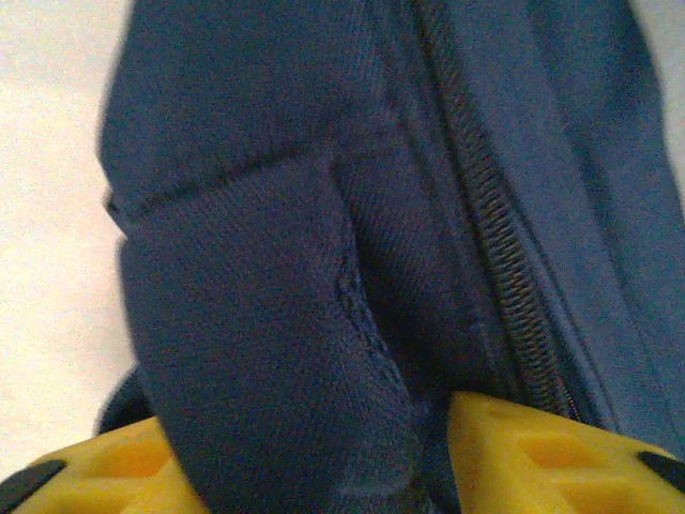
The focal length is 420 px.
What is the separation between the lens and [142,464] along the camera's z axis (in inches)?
2.82

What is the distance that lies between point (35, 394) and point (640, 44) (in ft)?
0.88

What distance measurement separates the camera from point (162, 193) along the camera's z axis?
79 mm

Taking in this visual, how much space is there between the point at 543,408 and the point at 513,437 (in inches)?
1.05

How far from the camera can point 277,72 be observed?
79mm

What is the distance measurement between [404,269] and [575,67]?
0.475ft

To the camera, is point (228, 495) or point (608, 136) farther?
point (608, 136)

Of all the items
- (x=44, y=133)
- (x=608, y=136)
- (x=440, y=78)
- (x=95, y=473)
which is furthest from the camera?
(x=608, y=136)

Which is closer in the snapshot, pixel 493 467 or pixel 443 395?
pixel 493 467

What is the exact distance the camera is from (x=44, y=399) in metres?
0.13

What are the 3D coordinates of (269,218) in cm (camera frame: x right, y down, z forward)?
(-1.3, -0.7, 7.4)

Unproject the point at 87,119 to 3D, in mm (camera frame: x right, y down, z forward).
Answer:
(-74, -40, 121)

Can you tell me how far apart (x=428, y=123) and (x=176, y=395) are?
6.8 cm

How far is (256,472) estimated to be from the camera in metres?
0.07

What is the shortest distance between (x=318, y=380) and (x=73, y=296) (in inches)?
3.83

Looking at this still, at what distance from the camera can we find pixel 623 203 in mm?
200

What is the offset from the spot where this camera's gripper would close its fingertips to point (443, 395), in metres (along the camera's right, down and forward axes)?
(0.022, -0.003, 0.003)

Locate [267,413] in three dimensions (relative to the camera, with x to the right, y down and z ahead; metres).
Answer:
(-0.012, 0.026, 0.069)

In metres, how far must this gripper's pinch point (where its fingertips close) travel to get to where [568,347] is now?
0.06

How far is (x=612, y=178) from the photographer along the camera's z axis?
19.5 cm

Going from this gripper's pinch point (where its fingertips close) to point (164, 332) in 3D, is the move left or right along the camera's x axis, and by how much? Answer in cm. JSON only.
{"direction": "left", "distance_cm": 3.2}

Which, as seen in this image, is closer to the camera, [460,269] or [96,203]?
[460,269]

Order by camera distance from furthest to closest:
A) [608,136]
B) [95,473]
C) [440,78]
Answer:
1. [608,136]
2. [440,78]
3. [95,473]

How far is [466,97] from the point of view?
8.5 cm

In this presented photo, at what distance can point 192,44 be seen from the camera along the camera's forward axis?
0.08 m

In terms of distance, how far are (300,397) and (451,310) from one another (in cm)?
3.7

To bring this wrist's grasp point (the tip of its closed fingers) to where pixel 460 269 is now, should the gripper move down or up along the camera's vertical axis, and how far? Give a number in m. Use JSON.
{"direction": "up", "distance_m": 0.032}
